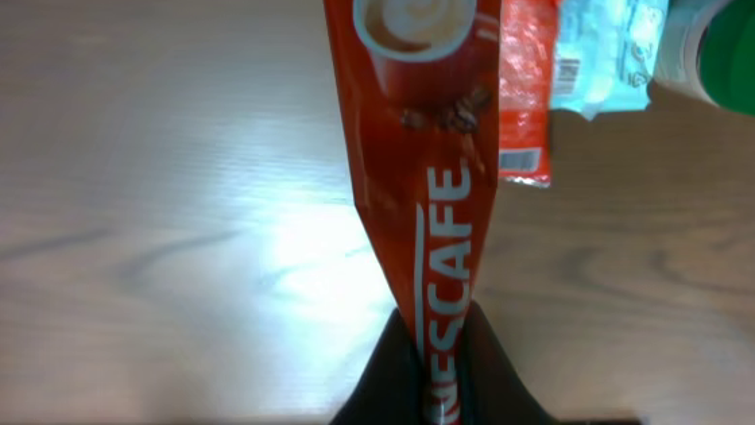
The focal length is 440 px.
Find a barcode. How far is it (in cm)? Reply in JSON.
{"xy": [568, 66], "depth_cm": 25.9}
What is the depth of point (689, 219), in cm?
34.3
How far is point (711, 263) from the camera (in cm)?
36.3
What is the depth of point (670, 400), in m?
0.427
